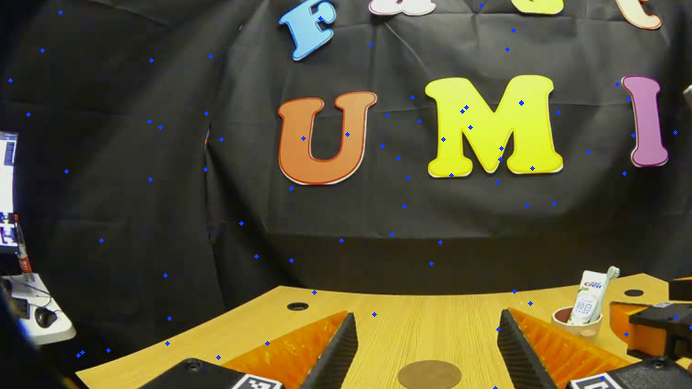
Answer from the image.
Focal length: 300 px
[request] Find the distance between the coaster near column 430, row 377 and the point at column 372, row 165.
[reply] 23.0 inches.
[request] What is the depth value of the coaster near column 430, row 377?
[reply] 13.6 inches.
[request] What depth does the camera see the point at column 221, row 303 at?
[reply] 32.3 inches.
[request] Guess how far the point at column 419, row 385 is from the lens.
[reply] 12.9 inches.
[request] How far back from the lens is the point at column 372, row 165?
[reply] 30.7 inches.
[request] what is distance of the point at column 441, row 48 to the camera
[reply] 28.9 inches.
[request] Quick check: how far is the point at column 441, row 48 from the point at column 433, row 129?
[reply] 11.5 inches.
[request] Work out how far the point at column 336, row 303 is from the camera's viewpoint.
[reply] 28.1 inches.
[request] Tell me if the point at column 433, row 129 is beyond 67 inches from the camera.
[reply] No.
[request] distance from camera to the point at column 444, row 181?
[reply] 28.2 inches.
